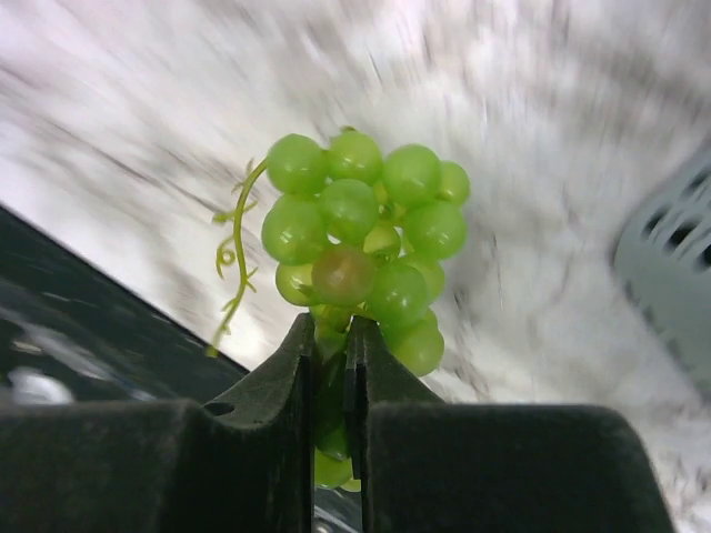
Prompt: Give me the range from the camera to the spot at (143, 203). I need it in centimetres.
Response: around 24.9 centimetres

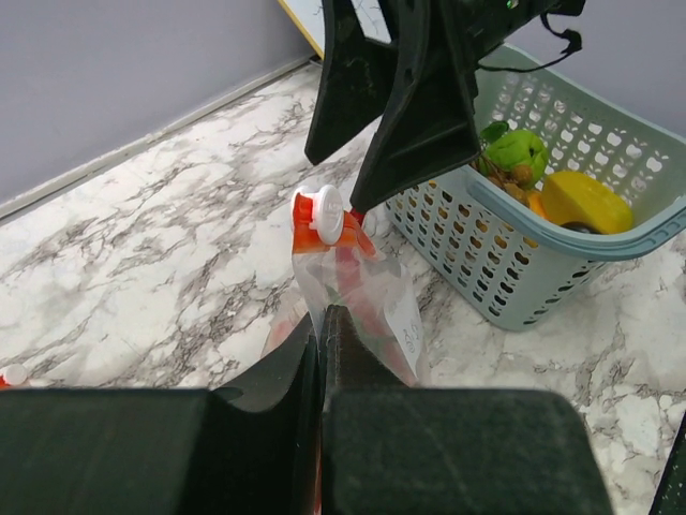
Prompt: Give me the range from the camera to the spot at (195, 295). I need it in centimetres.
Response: around 45.6 centimetres

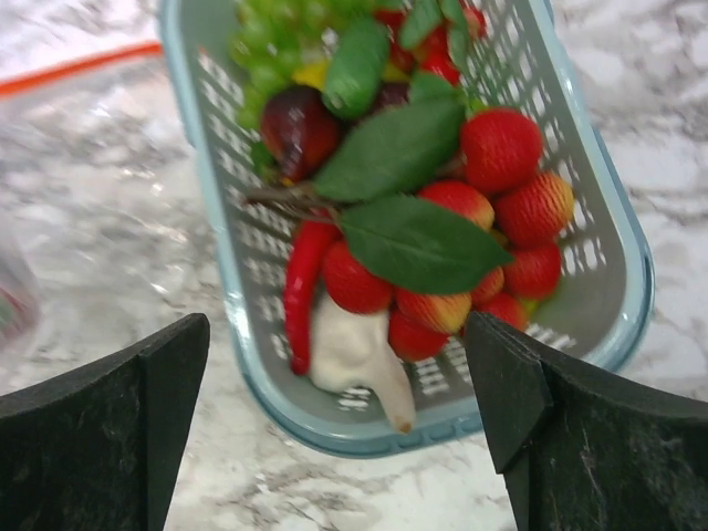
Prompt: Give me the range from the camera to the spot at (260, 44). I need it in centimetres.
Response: around 25.2 centimetres

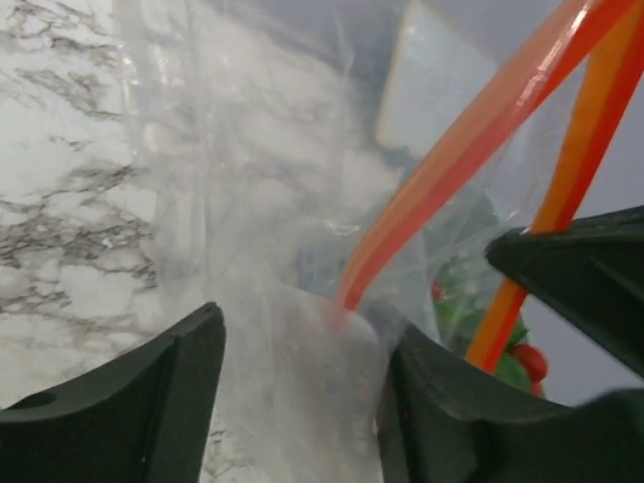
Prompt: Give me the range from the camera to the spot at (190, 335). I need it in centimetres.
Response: around 11.0 centimetres

